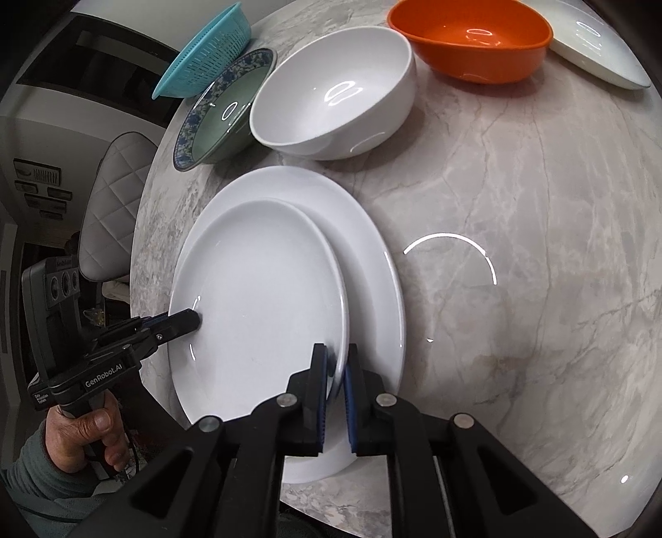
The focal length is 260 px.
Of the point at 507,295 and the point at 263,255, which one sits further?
the point at 263,255

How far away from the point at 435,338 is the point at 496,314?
0.034 metres

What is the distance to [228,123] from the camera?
22.5 centimetres

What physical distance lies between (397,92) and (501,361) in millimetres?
135

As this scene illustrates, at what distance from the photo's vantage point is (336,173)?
15.7 centimetres

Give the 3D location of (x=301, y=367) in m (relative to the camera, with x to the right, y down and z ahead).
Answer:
(-0.017, 0.046, 0.140)

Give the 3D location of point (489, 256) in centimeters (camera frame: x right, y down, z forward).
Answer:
(7.8, -1.5, 10.8)

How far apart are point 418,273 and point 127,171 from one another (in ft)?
2.764

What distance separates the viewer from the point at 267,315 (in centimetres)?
15.8

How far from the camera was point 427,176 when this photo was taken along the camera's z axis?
0.127 meters

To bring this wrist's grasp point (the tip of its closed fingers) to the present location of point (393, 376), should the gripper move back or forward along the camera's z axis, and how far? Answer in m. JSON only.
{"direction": "back", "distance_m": 0.024}

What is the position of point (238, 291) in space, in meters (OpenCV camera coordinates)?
(-0.068, 0.002, 0.176)

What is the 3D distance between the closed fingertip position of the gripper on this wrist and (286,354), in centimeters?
3.4

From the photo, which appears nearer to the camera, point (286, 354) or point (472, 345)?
point (472, 345)

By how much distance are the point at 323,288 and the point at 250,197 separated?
0.088 meters

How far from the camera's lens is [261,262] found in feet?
0.538

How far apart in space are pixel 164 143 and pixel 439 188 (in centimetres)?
55.7

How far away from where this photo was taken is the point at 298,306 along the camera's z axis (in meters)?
0.145

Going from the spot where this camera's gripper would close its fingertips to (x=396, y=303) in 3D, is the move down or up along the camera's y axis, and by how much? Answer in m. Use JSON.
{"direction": "up", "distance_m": 0.030}

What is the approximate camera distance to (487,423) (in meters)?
0.098

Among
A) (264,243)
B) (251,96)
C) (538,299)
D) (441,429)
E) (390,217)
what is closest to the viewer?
(441,429)

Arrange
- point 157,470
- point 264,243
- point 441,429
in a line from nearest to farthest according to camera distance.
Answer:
1. point 157,470
2. point 441,429
3. point 264,243

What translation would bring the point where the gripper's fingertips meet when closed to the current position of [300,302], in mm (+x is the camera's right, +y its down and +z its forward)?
(-19, -28, 15)

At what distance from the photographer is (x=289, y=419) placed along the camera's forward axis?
73mm

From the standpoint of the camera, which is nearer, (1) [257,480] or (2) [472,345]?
(1) [257,480]

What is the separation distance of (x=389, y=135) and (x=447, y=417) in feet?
0.503

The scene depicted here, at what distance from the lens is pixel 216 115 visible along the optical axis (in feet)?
0.724
